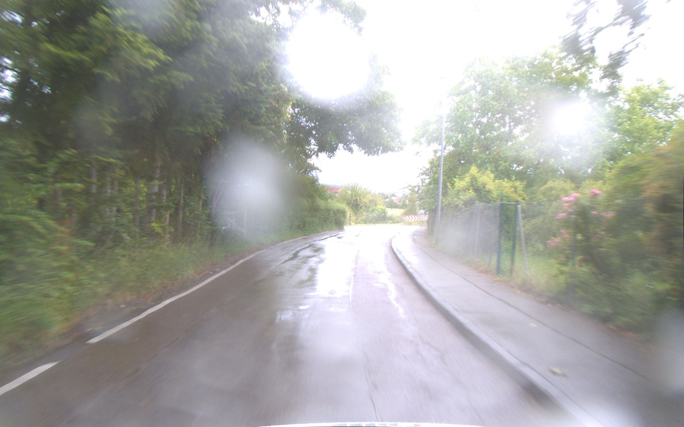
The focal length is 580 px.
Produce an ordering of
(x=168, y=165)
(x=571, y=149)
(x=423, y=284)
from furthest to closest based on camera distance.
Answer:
(x=571, y=149) → (x=168, y=165) → (x=423, y=284)

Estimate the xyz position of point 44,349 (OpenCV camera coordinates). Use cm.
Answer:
(-312, 137, 592)

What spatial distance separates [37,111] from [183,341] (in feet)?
11.3

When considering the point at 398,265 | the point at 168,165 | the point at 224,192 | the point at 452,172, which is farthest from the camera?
the point at 452,172

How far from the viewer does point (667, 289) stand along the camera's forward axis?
6098 millimetres

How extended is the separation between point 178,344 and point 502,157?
80.8ft

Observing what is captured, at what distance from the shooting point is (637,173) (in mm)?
7130

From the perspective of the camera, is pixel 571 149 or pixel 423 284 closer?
pixel 423 284

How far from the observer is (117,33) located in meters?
6.44

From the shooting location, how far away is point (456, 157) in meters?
28.3

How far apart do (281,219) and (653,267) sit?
19776 millimetres

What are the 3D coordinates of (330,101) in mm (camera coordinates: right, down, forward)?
(-517, -3174, 17653)

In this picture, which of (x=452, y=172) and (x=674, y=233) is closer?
(x=674, y=233)

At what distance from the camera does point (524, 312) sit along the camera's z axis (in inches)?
313

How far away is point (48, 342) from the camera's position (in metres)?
5.87

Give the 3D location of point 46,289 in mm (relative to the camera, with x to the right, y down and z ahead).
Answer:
(-3360, 844, 6419)

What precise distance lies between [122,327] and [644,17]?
648 centimetres

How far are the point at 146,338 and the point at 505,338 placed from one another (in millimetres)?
4112

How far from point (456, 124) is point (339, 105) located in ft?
38.8

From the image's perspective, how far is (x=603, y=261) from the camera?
8498 millimetres

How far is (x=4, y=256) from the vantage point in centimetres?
637

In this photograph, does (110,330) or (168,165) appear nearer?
(110,330)

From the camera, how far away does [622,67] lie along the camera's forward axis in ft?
14.5
